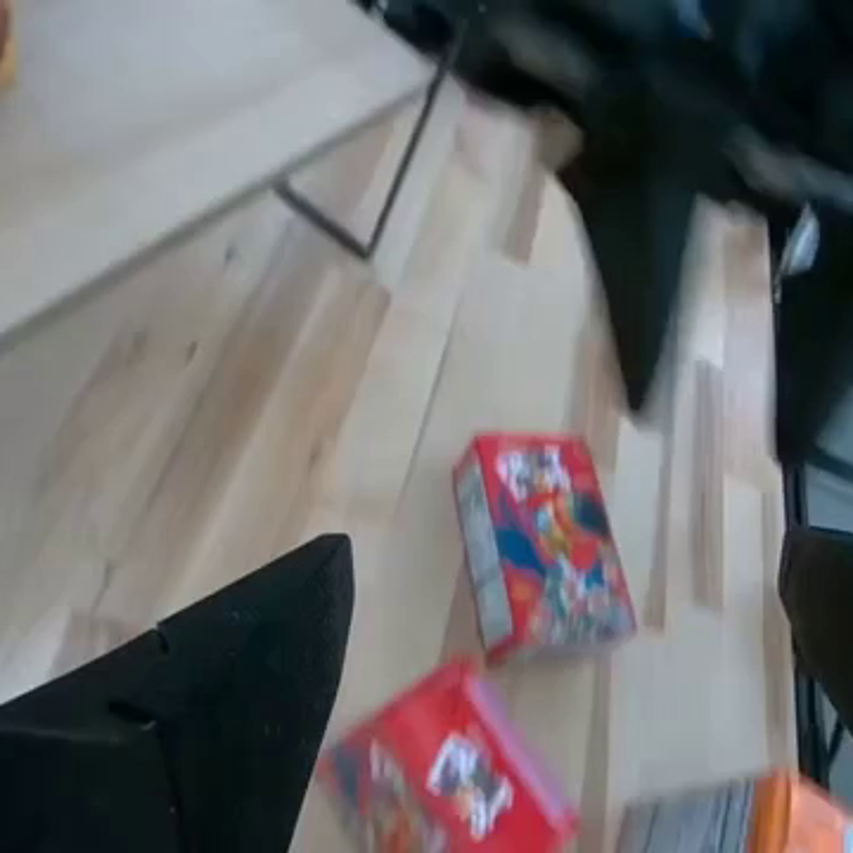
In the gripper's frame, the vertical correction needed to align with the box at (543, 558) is 14.7 cm down.
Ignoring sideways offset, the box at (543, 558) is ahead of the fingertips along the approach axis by 26.7 cm.
